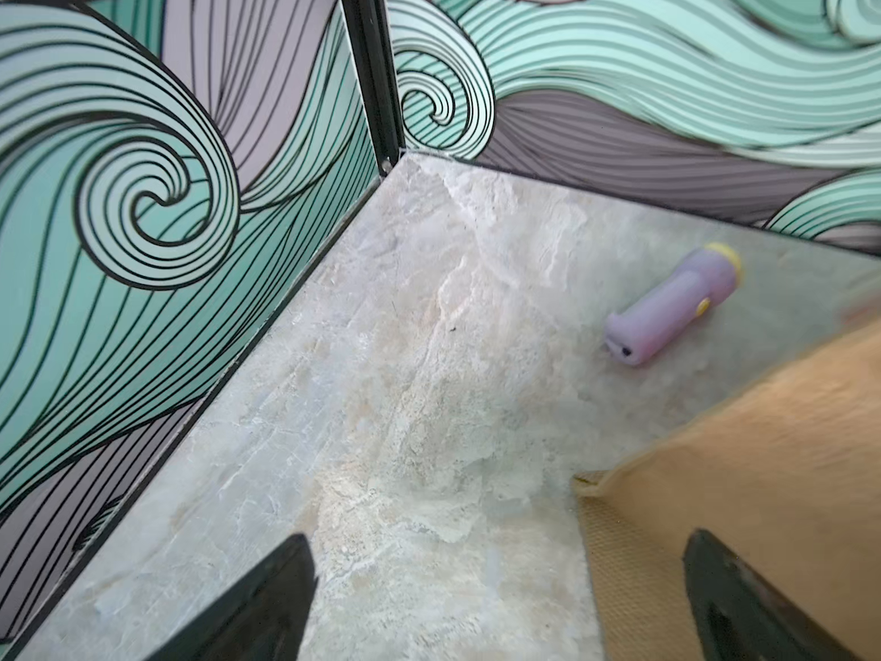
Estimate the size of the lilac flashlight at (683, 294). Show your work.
Actual size ~ 12.7 cm
Edges: (611, 351), (736, 254)
Size in the image = sqrt((736 - 611)**2 + (351 - 254)**2) = 158 px
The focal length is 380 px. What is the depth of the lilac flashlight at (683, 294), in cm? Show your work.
Distance from the camera = focal length * actual size / size in the image = 380 * 12.7 / 158 = 30.5 cm
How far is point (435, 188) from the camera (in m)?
0.411
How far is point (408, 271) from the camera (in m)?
0.343
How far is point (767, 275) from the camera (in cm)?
36.0
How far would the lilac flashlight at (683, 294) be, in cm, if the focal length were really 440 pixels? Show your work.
Distance from the camera = focal length * actual size / size in the image = 440 * 12.7 / 158 = 35.4 cm
